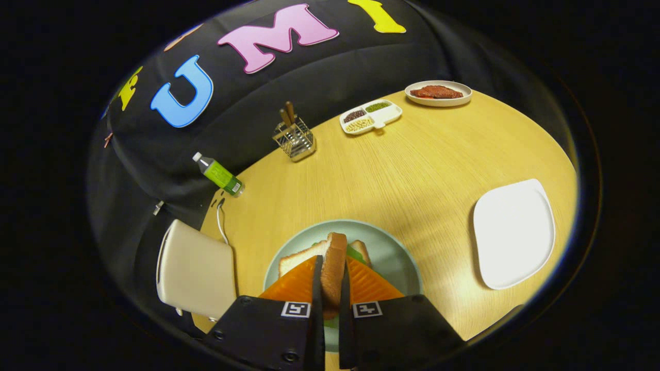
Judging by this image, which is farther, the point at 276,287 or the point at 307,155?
the point at 307,155

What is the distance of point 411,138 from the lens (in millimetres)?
286

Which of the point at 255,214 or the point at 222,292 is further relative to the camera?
the point at 255,214

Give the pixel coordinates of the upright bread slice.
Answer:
[334, 268]

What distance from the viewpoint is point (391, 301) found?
6.7cm

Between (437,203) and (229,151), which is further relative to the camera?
(229,151)

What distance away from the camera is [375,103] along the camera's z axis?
1.346ft

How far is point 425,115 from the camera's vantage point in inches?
12.03

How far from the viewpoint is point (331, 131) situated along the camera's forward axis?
45.6 centimetres

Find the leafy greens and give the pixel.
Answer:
[356,254]

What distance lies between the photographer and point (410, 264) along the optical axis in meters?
0.14

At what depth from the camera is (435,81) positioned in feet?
1.10

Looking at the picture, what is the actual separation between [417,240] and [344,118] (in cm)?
41.6

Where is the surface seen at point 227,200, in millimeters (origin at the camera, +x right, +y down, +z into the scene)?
(-392, 34, 526)

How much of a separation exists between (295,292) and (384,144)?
0.31 m

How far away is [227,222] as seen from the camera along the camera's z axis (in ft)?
1.35

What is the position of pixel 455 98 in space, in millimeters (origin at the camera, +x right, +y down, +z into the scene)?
(274, -244, 249)

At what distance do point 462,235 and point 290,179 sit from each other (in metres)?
0.36

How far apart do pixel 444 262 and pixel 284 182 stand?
0.37 meters
